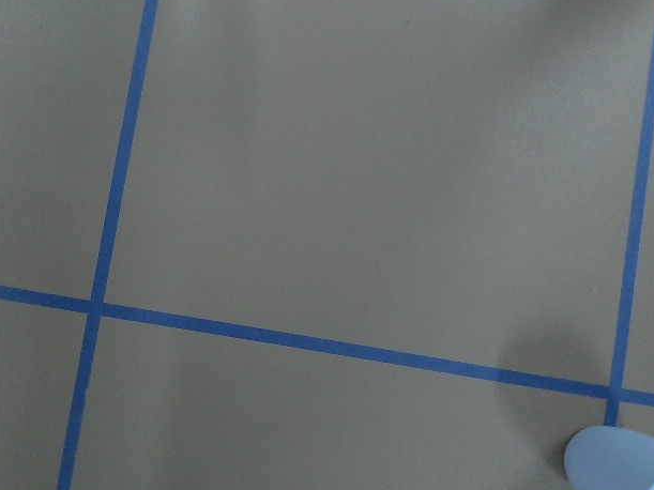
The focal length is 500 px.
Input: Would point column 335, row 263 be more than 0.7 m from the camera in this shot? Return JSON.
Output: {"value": false}
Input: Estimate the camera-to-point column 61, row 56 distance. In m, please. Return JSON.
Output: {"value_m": 0.379}
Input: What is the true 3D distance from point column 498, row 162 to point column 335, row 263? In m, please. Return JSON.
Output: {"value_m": 0.149}
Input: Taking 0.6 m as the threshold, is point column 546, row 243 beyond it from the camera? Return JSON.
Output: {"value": false}
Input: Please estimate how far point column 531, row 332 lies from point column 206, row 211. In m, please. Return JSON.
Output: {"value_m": 0.266}
